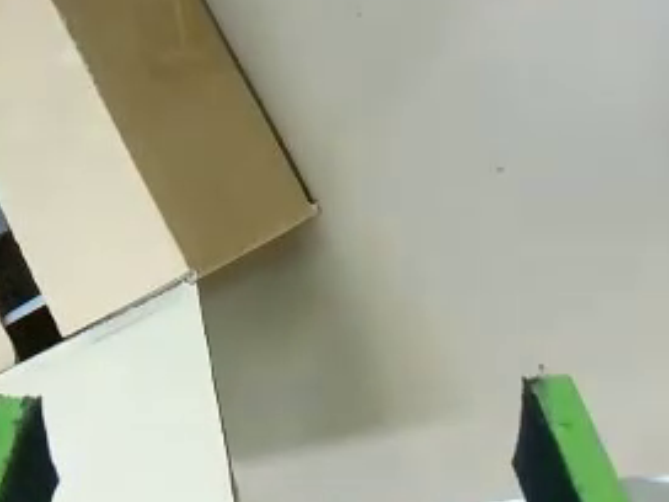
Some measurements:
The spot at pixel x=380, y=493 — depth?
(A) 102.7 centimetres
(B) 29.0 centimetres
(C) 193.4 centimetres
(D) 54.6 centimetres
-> D
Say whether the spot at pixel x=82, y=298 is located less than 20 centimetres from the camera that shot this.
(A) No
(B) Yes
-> A
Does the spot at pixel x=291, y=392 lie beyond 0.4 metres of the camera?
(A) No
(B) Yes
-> B
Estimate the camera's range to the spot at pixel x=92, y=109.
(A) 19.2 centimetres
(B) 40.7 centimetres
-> B
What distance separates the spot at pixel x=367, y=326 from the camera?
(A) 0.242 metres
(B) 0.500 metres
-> B
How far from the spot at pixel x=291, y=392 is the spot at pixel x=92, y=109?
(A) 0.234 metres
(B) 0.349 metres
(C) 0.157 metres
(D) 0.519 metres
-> A
